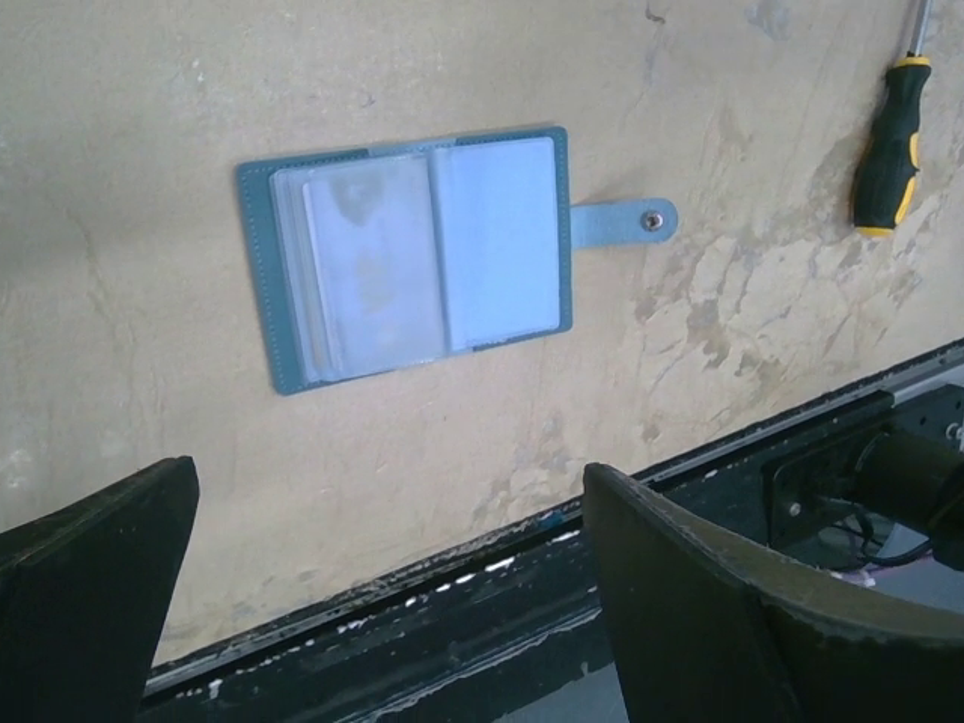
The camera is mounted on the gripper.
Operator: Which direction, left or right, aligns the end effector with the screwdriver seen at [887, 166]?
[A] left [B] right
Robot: [B] right
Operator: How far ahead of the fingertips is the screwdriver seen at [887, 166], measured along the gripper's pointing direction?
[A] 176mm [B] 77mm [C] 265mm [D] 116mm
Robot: [C] 265mm
